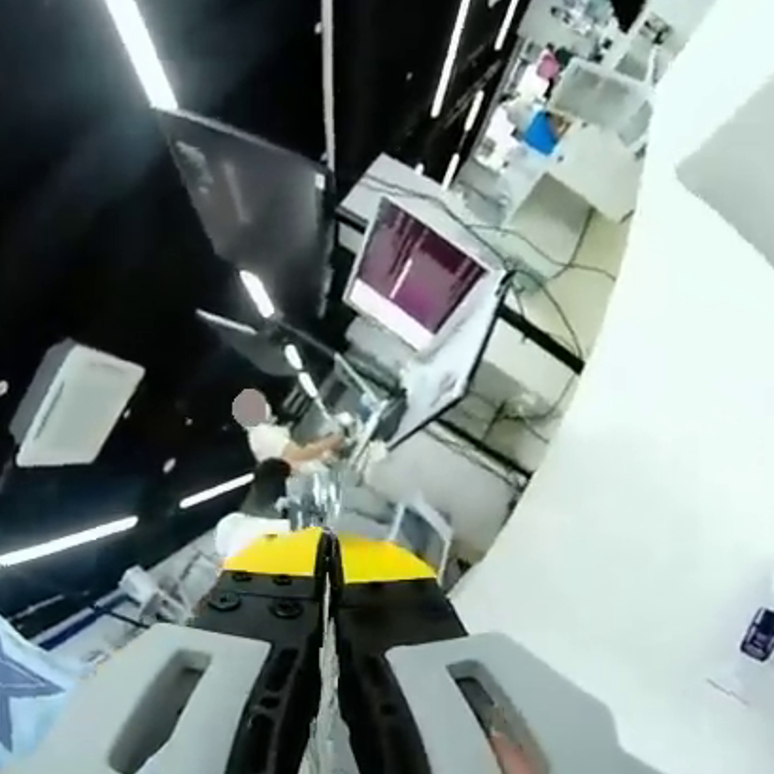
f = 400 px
the monitor at (414,274), width
(in mm) Answer: 217 millimetres
How much distance separates the camera from the monitor at (414,274), in mm? Answer: 734 millimetres
